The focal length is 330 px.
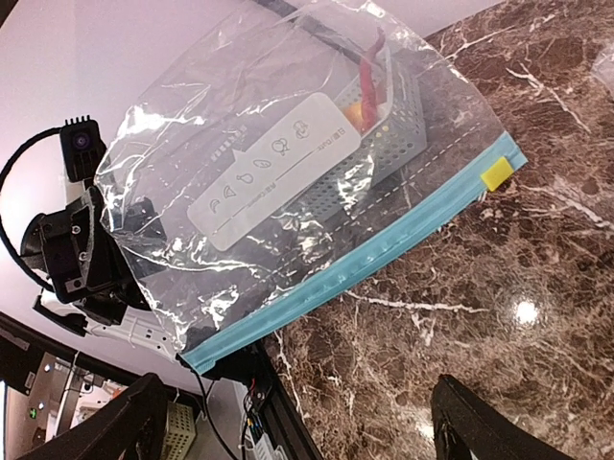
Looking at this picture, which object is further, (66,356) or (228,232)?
(66,356)

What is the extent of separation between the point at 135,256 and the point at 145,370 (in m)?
0.736

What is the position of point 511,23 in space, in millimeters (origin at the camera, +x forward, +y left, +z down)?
(333, -303, -294)

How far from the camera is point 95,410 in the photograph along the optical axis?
1.012 metres

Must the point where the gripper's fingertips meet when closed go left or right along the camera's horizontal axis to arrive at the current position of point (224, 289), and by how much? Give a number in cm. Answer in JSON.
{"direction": "left", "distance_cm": 3.5}

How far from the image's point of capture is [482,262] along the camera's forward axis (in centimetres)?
27.3

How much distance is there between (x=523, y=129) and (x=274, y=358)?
20.16 inches

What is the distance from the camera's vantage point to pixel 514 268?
0.238 meters

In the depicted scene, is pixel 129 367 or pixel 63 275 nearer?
pixel 63 275

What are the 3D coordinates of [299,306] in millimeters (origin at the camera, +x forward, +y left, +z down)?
(141, -1, 33)

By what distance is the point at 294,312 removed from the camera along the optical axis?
0.143 m

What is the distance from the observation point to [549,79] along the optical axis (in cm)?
25.7

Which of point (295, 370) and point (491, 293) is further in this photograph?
point (295, 370)

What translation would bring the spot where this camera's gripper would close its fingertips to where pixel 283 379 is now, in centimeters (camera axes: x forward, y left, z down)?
(40.1, 2.4, 18.9)

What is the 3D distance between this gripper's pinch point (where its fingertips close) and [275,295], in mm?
55

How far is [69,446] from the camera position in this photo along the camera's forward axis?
0.162 feet

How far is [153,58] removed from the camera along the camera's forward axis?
64.0 centimetres

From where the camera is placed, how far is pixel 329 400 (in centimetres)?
37.5

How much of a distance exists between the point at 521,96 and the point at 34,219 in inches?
21.18

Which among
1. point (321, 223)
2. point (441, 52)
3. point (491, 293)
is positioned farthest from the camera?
point (441, 52)

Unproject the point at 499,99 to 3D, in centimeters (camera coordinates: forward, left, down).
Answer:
(32.3, -24.2, -15.8)

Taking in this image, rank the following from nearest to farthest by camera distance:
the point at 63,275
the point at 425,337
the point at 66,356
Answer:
the point at 63,275
the point at 425,337
the point at 66,356

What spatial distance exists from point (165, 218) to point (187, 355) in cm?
7.5

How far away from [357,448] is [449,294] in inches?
7.46

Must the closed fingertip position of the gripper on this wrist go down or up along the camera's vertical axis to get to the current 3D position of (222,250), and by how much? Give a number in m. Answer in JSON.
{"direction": "up", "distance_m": 0.043}

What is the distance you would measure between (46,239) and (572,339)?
1.286ft

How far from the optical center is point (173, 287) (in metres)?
0.154
